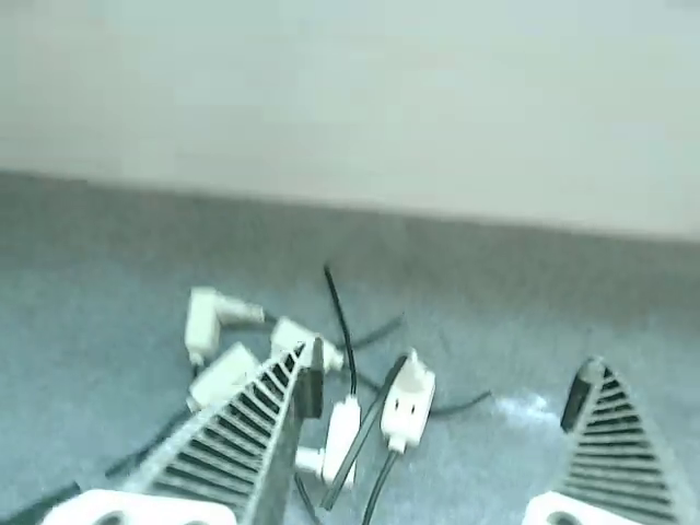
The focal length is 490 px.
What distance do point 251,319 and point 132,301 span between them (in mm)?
102

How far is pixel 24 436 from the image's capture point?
1.155 feet

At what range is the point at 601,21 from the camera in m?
0.338

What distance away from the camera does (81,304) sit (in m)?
0.412

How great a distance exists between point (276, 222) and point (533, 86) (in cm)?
24.8

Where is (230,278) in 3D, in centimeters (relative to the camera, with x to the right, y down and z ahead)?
(-11.6, 1.3, 42.8)

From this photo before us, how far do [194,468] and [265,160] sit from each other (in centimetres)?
43.1

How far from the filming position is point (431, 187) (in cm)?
48.5

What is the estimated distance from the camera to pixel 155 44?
16.04 inches

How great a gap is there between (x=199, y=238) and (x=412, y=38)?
250mm

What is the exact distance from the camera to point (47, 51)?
16.72 inches

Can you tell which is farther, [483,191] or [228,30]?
[483,191]

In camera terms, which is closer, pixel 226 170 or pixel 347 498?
pixel 347 498

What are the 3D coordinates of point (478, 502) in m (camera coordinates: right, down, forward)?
(0.076, 0.159, 0.328)

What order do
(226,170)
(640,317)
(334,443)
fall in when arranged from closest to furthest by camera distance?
(334,443) → (640,317) → (226,170)

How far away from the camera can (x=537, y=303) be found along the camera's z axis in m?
0.412

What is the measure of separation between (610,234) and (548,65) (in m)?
0.170

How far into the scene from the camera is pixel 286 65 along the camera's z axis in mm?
407

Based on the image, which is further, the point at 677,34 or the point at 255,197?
the point at 255,197

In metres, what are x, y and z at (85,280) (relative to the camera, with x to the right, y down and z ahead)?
(-0.238, 0.015, 0.425)

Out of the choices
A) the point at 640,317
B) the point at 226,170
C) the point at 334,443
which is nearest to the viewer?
the point at 334,443

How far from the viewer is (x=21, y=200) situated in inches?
18.68

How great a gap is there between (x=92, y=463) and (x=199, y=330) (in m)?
0.113
